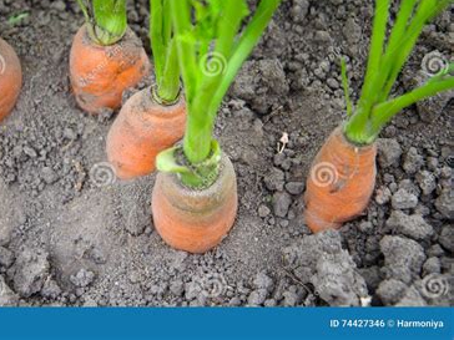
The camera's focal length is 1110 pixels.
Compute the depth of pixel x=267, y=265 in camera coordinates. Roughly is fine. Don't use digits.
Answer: sixty-one centimetres
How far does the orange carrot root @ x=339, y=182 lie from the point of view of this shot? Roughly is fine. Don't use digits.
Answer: sixty centimetres
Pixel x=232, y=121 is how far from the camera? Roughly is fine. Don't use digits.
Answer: sixty-five centimetres
